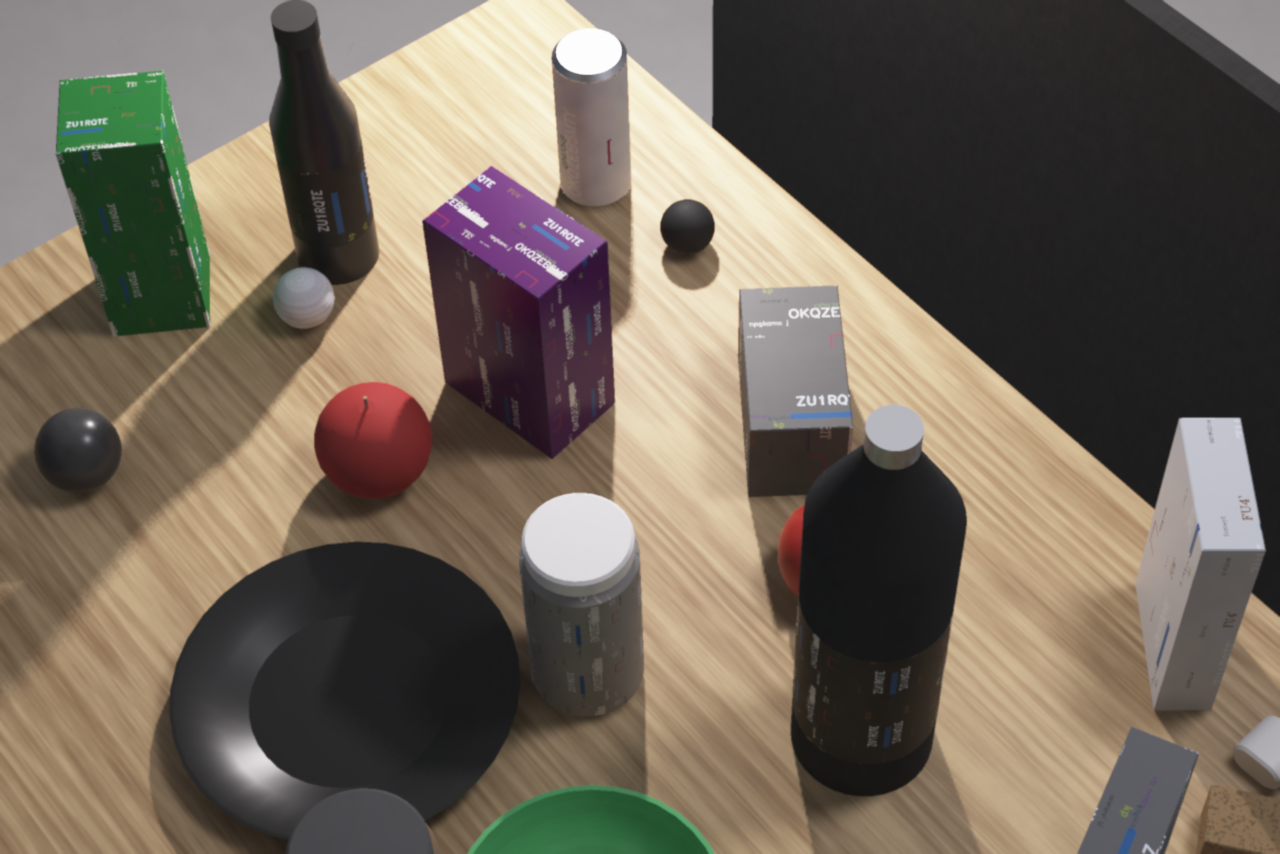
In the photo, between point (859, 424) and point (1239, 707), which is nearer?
point (1239, 707)

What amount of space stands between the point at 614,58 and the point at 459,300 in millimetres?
223

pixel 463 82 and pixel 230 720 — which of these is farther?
pixel 463 82

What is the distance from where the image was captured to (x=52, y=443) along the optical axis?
1.521 meters

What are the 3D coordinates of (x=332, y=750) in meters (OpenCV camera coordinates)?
(-0.190, 0.199, 1.432)

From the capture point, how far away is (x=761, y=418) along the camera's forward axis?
1.494 meters

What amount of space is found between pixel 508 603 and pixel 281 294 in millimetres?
288

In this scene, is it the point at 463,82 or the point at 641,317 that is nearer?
the point at 641,317

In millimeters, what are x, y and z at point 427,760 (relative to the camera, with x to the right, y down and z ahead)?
(-130, 204, 1424)

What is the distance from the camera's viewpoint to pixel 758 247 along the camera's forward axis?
5.518 ft

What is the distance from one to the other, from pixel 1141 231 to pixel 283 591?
2.266 feet

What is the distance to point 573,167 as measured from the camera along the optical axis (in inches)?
66.03

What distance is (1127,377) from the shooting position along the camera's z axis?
6.037 feet

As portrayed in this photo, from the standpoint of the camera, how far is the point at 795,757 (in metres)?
1.427

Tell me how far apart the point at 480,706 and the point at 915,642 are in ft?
0.994

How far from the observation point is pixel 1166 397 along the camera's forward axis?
1811 millimetres

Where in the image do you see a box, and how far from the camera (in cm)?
(522, 310), 146.1 cm

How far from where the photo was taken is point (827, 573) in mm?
1242
